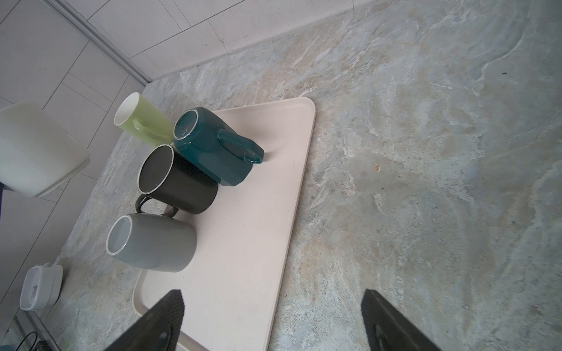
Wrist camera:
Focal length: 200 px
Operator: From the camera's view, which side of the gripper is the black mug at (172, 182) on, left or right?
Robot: Left.
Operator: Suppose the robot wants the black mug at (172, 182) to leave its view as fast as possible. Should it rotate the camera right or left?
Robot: Right.
